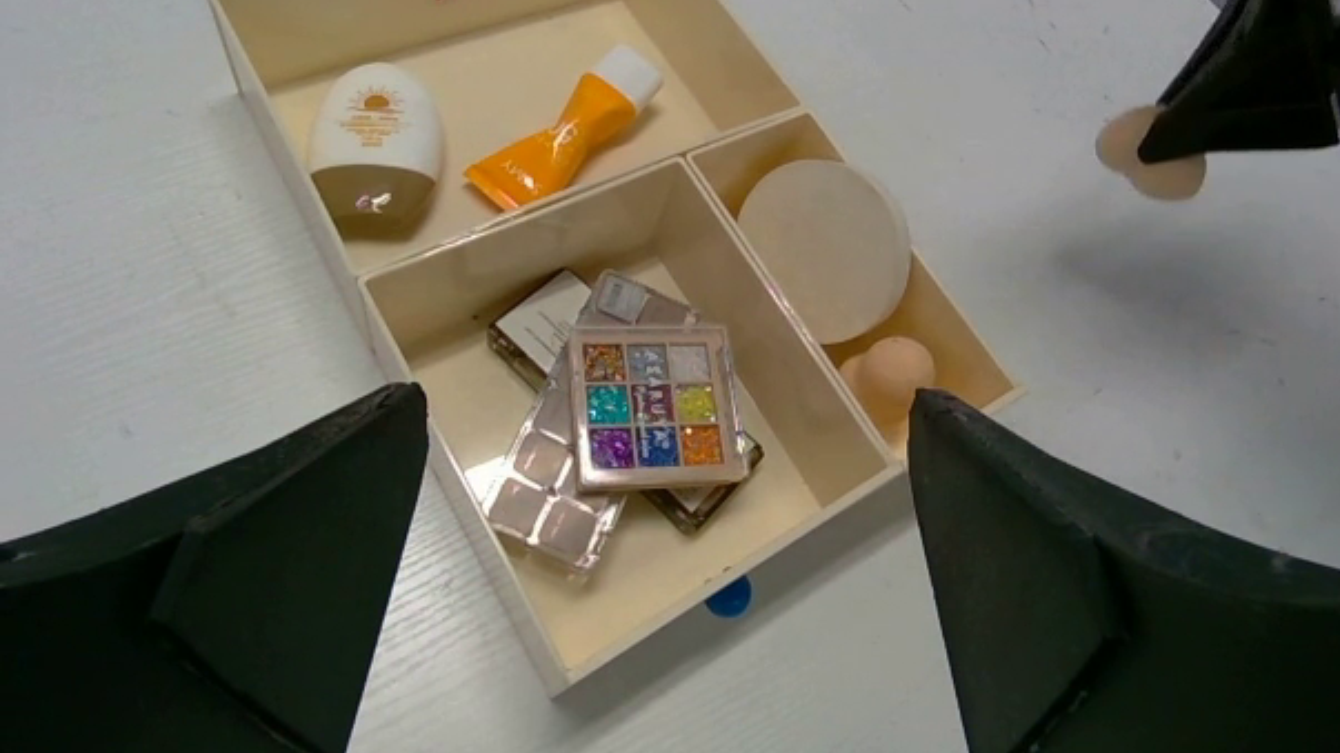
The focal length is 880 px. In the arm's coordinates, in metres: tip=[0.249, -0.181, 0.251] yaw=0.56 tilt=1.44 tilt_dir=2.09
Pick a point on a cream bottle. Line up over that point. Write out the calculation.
Cream bottle: at (378, 136)
Going straight down, the gripper lands at: (539, 639)
Gap right in the picture ≈ -0.097 m
Gap up in the picture ≈ 0.216 m
Picture right, in the arm's axes = (cos(yaw), sin(yaw)) = (cos(0.56), sin(0.56)) = (0.847, 0.531)
Picture up, in the arm's axes = (-sin(yaw), cos(yaw)) = (-0.531, 0.847)
Move = gap right * picture right + gap up * picture up = -0.097 * (0.847, 0.531) + 0.216 * (-0.531, 0.847) = (-0.197, 0.131) m
Goal = tip + move = (0.249, -0.181) + (-0.197, 0.131) = (0.052, -0.050) m
Length of the move = sqrt((-0.197)^2 + 0.131^2) = 0.237 m
Lined up before moving (within 0.02 m)? 0.237 >= 0.02, so no
